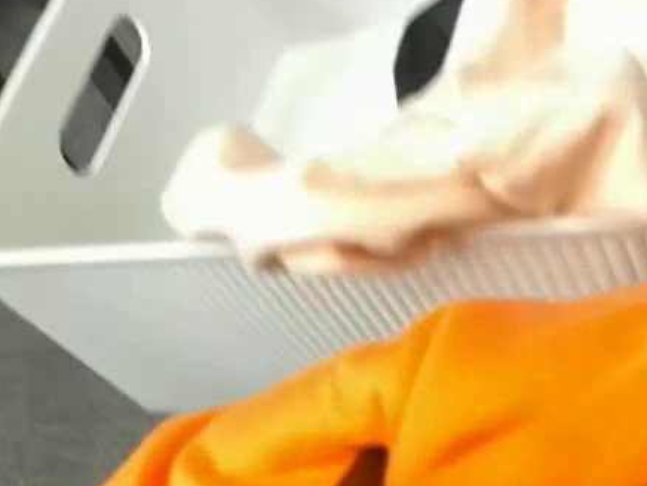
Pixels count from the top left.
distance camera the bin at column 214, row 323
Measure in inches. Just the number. 16.8
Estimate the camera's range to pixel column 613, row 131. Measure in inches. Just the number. 12.4
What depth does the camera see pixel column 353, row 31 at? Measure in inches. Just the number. 26.9
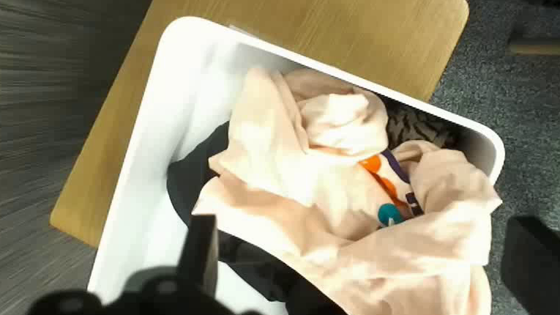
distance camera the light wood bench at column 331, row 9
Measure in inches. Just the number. 22.7
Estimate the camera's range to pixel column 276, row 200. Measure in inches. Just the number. 20.6
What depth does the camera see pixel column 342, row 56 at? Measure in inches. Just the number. 23.1
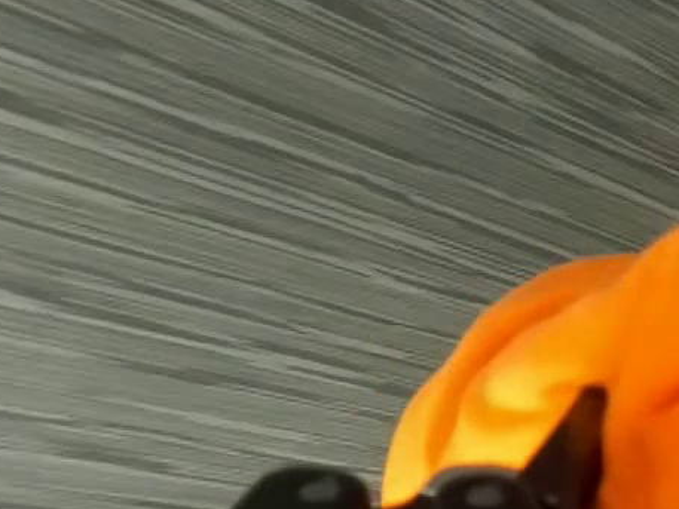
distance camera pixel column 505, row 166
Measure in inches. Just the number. 20.1
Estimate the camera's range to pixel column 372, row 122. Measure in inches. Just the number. 18.7
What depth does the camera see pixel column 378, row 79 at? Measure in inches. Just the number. 18.2
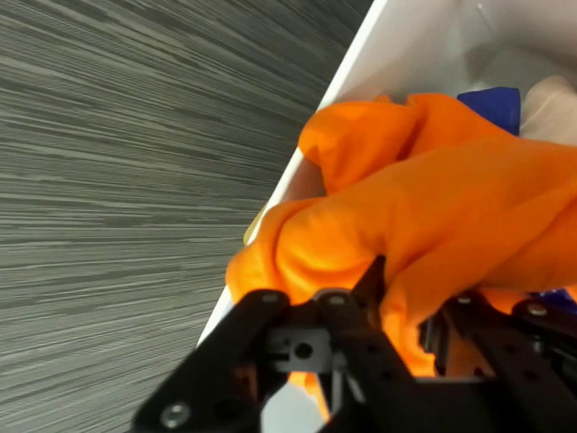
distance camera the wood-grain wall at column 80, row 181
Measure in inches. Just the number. 15.8
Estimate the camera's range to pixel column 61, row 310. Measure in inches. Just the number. 18.4
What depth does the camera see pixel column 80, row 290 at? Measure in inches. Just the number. 18.5
